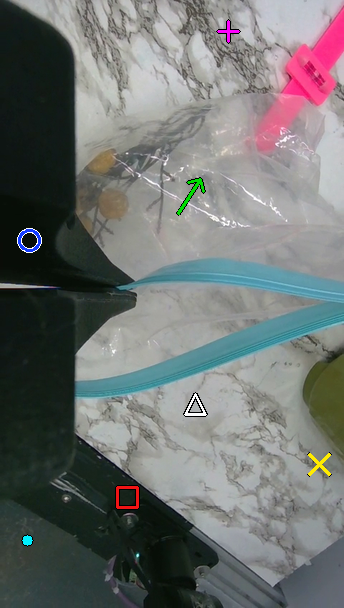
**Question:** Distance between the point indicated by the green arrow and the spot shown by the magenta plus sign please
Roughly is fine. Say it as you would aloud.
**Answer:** thirteen centimetres

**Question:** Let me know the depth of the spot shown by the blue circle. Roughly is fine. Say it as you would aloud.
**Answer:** five centimetres

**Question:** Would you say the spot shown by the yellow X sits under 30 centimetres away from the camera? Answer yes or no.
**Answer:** no

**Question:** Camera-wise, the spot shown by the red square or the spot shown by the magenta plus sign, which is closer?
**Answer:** the spot shown by the magenta plus sign

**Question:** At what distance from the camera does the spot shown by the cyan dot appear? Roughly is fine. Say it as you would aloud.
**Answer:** forty-three centimetres

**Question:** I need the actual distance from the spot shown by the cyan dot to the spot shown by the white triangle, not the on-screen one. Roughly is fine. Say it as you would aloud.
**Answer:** thirty centimetres

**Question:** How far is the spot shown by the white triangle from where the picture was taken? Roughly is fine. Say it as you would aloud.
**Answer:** forty centimetres

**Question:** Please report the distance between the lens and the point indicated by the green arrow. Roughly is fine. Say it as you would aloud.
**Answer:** thirty centimetres

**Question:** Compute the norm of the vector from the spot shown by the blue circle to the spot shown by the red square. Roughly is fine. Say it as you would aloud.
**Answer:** forty-eight centimetres

